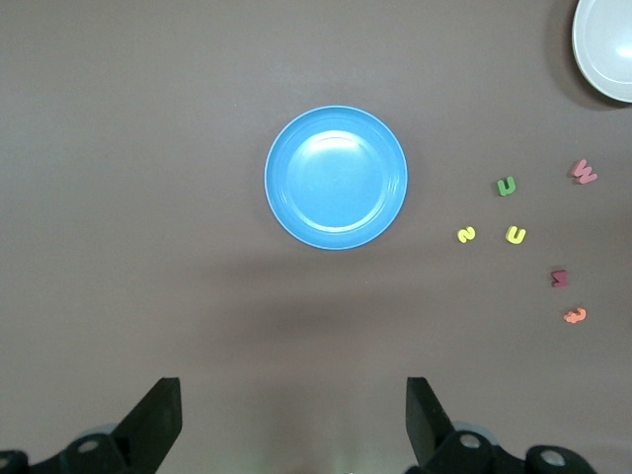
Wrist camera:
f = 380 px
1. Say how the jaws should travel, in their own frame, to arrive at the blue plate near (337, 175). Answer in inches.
1.4 to the right, 4.8 up and 15.5 forward
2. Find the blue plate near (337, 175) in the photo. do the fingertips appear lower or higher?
lower
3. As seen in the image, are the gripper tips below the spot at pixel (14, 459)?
no
